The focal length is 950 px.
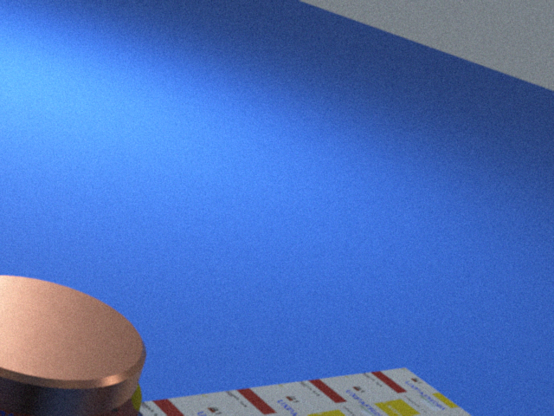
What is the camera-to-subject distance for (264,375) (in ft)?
2.202

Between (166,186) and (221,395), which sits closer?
(221,395)

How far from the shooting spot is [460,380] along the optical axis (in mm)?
781

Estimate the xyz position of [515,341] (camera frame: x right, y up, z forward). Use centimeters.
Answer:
(23.1, -13.0, 91.6)

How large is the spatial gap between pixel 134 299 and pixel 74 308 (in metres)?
0.366

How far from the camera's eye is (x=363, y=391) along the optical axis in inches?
24.64

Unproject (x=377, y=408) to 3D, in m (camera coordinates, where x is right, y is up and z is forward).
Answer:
(0.065, -0.129, 0.609)

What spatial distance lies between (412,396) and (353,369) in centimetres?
9.3

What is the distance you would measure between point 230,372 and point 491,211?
0.879m

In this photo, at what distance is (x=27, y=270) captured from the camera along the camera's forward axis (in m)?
0.708

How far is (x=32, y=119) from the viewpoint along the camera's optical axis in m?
1.106

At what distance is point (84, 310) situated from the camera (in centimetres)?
35.9

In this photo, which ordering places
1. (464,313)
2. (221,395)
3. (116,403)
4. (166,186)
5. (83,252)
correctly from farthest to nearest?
(166,186), (464,313), (83,252), (221,395), (116,403)

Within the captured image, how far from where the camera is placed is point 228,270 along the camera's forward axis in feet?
2.771

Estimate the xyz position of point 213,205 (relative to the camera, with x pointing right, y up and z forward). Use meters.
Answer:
(-0.068, 0.002, 1.015)

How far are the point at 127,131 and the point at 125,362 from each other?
0.889 m

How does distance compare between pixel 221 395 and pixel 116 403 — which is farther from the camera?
pixel 221 395

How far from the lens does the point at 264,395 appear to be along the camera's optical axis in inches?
22.63

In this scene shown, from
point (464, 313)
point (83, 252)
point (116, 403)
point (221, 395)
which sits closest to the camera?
point (116, 403)

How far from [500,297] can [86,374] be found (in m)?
0.790

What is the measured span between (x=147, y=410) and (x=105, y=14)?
1715 millimetres

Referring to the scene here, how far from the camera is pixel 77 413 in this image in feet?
1.025

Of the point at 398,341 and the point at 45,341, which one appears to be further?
the point at 398,341
